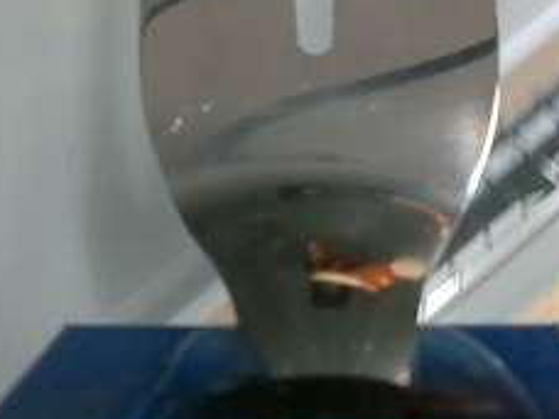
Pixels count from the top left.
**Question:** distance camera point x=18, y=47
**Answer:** 0.181 meters

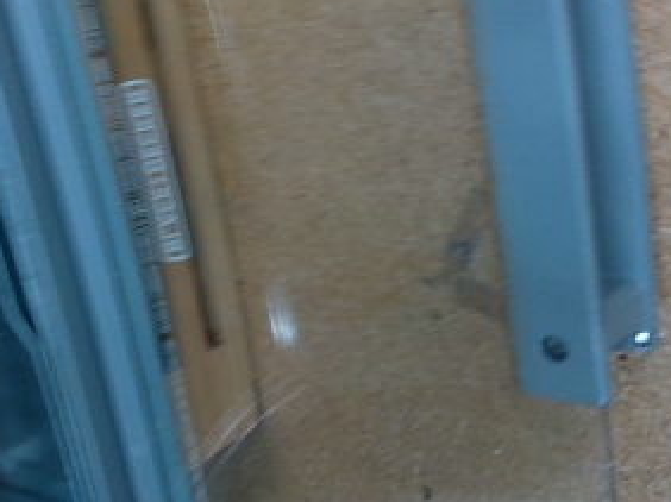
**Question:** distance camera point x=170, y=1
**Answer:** 0.286 meters

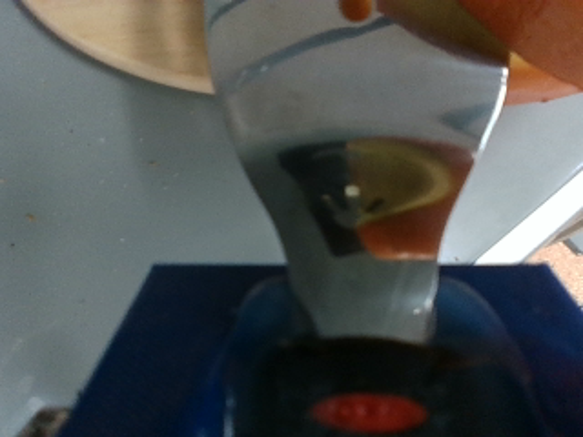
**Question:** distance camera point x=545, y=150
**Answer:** 0.166 meters

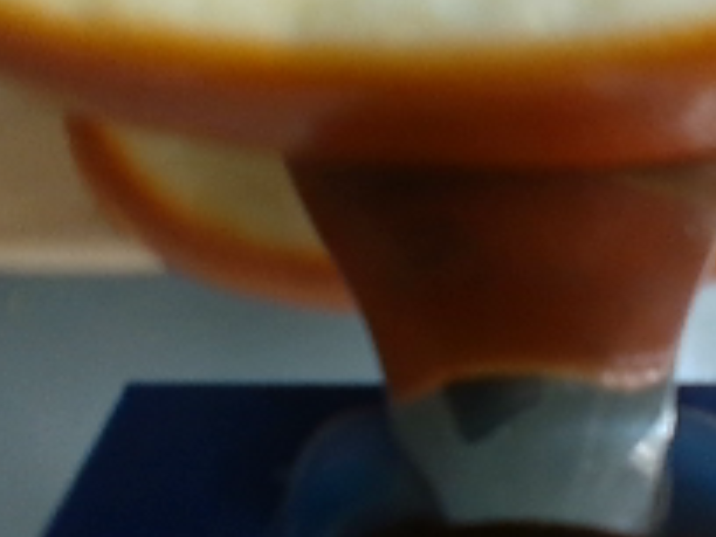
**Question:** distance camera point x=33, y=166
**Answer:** 0.119 meters

